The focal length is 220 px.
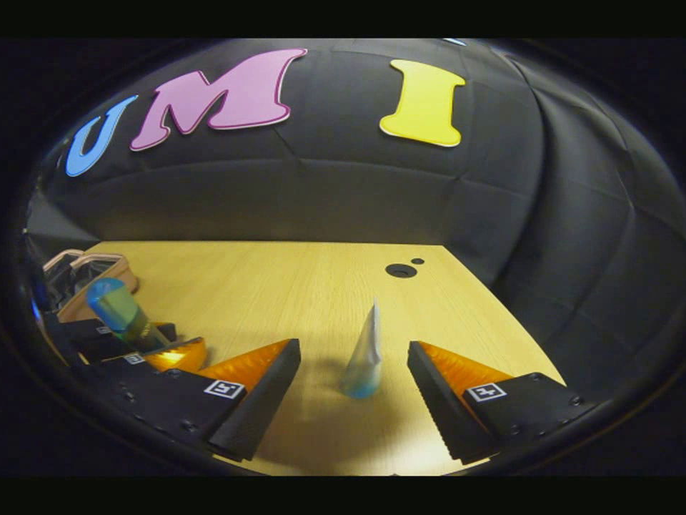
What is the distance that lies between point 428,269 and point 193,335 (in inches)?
16.21

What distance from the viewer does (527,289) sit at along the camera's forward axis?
1.471 ft

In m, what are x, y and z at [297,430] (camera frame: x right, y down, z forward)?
(-0.038, 0.151, 0.108)

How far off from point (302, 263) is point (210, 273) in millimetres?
177

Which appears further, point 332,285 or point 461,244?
point 461,244

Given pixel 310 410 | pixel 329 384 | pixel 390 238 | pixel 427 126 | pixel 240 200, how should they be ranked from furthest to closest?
pixel 390 238
pixel 240 200
pixel 427 126
pixel 329 384
pixel 310 410

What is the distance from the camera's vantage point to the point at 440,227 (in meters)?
0.475

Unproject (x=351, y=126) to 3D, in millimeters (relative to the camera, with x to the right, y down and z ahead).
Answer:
(13, -268, 315)

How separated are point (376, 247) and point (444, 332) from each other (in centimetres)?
28.8

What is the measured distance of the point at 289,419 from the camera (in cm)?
11.9

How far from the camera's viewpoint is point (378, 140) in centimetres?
33.6

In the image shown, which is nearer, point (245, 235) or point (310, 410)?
point (310, 410)

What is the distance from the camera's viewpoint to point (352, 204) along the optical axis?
434mm

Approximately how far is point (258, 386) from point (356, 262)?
34.3cm

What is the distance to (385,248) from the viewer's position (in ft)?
1.591

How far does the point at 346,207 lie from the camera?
43.7cm

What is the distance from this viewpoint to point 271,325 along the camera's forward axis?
0.236 meters

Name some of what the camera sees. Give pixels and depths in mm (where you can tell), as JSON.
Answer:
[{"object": "wooden table", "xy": [294, 286], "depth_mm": 321}, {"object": "open suitcase", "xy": [83, 275]}, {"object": "pale tube", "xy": [365, 354]}]
